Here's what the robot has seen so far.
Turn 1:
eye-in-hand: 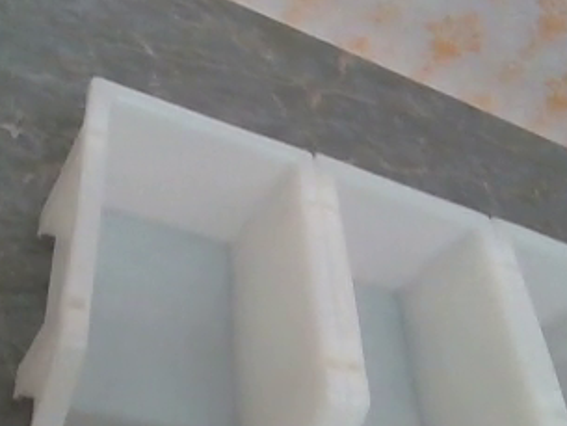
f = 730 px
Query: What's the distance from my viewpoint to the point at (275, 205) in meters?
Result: 0.377 m.
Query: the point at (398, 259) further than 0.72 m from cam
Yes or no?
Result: No.
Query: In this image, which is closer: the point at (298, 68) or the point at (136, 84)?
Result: The point at (136, 84).
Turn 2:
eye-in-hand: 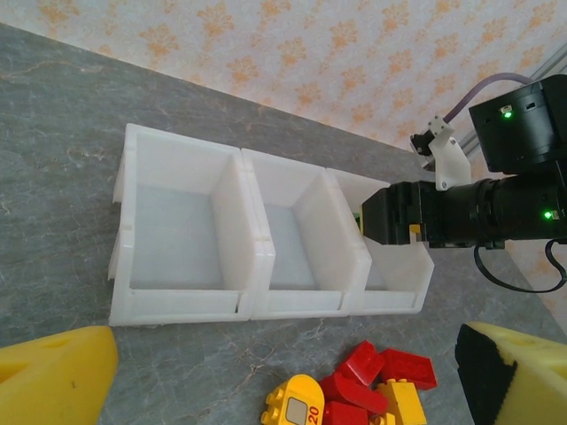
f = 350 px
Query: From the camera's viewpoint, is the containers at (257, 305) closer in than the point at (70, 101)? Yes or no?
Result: Yes.
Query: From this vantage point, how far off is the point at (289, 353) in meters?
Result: 0.353 m.
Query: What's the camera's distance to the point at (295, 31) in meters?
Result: 0.584 m.
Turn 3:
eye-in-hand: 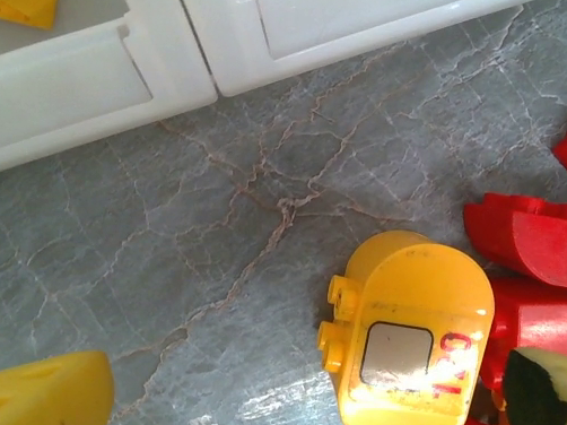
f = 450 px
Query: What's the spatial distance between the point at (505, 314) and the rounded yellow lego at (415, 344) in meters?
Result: 0.030 m.
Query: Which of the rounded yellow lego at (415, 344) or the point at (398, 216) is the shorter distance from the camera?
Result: The rounded yellow lego at (415, 344).
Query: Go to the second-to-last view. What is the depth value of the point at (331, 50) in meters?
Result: 0.628 m.
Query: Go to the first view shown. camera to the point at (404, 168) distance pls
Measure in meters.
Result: 0.577 m.
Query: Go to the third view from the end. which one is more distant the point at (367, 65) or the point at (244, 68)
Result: The point at (367, 65).
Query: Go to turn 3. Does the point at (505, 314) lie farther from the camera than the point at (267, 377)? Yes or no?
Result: No.
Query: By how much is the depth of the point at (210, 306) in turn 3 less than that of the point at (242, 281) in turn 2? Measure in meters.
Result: 0.171 m.
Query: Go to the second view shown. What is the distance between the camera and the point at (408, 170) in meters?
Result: 0.774 m.
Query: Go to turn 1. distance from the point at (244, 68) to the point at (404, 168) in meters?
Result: 0.144 m.
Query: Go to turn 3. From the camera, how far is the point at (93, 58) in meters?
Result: 0.104 m.
